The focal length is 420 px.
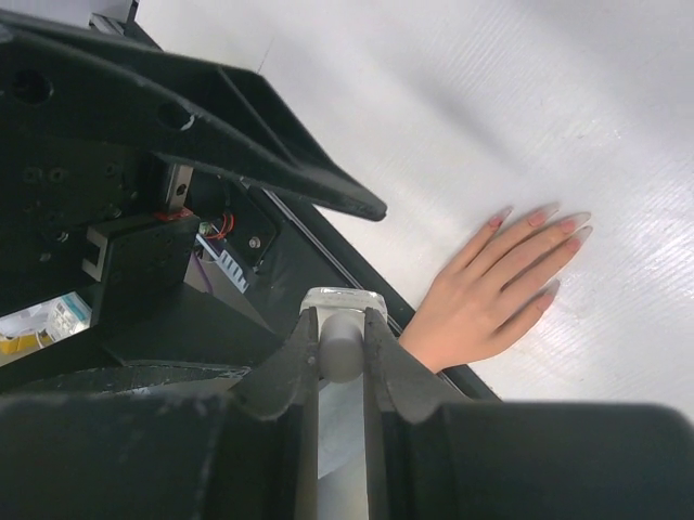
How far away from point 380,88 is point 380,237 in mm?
140

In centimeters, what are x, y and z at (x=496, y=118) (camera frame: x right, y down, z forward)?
(12.0, -11.9, 34.1)

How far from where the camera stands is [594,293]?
337 mm

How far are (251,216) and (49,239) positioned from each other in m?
0.358

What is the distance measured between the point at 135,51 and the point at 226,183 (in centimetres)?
38.9

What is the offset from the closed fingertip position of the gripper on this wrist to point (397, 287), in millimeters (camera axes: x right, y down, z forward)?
(51, 5, 279)

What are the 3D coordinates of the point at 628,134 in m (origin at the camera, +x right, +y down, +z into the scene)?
(0.200, -0.093, 0.299)

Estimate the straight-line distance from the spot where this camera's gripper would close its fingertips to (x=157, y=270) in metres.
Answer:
0.097

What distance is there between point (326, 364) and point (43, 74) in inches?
3.89

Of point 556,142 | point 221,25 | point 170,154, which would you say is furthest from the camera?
point 221,25

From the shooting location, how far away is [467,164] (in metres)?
0.362

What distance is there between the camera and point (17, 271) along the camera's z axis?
14.1cm

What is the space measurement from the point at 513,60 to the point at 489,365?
0.265 metres

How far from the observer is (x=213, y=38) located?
0.473 metres

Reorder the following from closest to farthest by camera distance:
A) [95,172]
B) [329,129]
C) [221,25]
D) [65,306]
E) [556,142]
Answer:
1. [95,172]
2. [556,142]
3. [329,129]
4. [221,25]
5. [65,306]

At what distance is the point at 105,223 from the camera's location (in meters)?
0.162

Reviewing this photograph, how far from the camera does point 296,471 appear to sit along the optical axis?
0.061 m

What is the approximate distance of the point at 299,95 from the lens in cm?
43.2

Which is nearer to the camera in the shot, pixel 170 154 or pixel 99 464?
pixel 99 464

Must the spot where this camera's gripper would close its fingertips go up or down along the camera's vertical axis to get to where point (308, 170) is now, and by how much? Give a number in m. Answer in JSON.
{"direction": "up", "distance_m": 0.050}

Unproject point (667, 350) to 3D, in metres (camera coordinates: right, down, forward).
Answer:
(0.244, 0.065, 0.320)

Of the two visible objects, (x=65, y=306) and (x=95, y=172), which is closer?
(x=95, y=172)

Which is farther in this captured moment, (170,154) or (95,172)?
(95,172)

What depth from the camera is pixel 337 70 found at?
15.88 inches

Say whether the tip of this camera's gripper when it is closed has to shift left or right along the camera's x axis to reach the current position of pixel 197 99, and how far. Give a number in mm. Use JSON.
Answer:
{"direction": "left", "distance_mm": 51}

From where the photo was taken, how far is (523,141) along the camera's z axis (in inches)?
13.19

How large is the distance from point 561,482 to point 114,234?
16.9 cm
